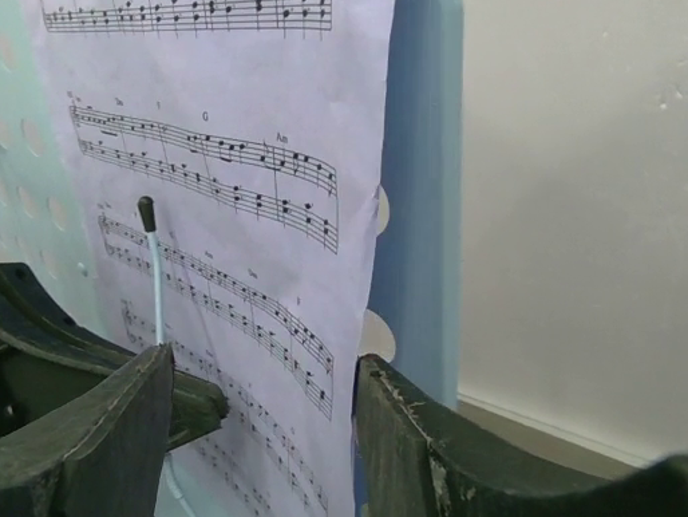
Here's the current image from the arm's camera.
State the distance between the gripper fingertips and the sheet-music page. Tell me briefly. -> I'd put it at 8.5 centimetres.
